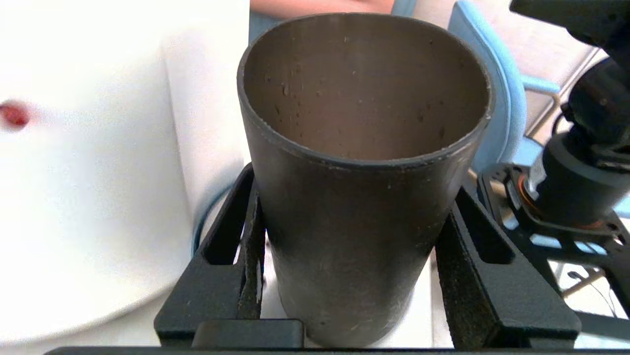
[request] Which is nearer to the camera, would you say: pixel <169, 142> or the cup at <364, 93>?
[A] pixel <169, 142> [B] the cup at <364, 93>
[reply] A
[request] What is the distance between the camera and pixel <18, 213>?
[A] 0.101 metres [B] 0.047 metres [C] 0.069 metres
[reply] A
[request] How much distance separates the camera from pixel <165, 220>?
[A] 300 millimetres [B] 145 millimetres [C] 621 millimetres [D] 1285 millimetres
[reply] B
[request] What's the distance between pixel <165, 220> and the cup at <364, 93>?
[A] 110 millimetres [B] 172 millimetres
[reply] A
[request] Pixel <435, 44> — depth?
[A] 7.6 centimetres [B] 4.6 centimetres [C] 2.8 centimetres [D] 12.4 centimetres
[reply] D
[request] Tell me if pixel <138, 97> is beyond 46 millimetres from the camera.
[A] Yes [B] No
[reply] A
